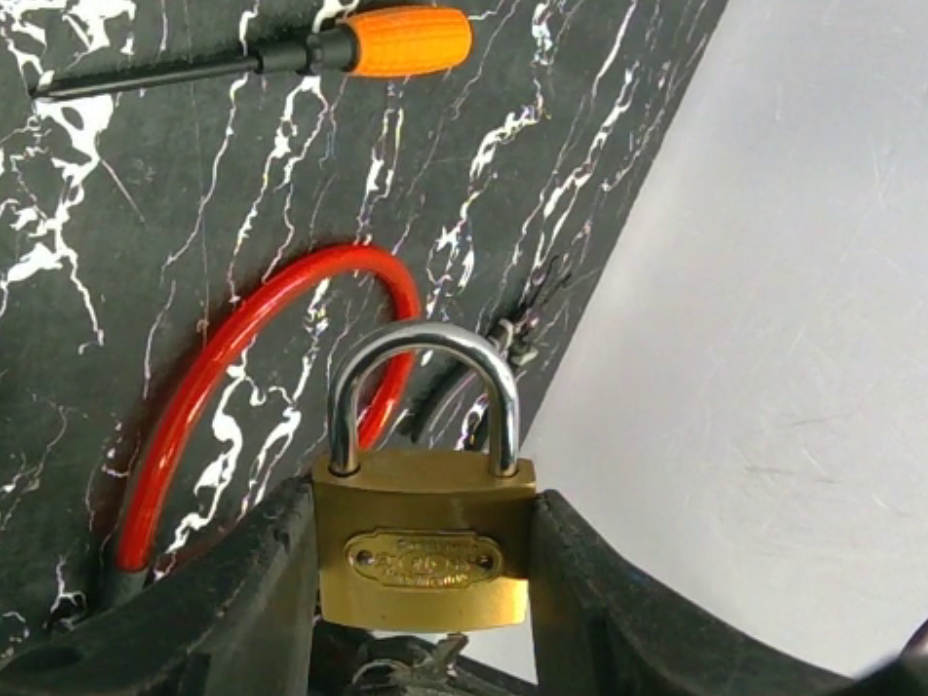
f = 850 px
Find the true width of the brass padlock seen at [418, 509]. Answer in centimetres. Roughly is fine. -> 4 cm
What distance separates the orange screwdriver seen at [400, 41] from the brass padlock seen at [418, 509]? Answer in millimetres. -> 249 mm
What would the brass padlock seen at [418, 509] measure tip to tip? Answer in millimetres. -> 54 mm
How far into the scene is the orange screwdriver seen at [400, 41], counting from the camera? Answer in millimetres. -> 332 mm
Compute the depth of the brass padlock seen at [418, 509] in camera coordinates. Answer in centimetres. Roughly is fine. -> 14 cm
